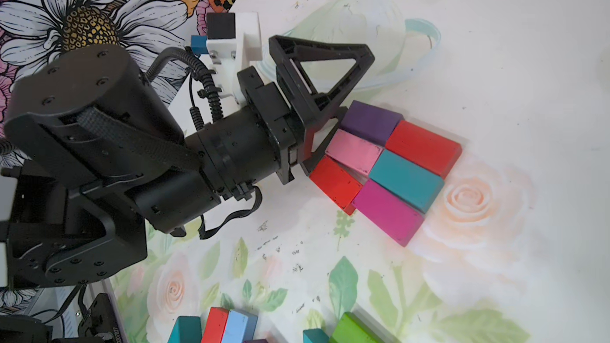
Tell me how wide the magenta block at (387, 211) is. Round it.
Roughly 3 cm.
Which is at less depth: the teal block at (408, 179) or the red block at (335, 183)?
The teal block.
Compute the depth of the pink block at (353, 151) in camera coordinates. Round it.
Roughly 29 cm.
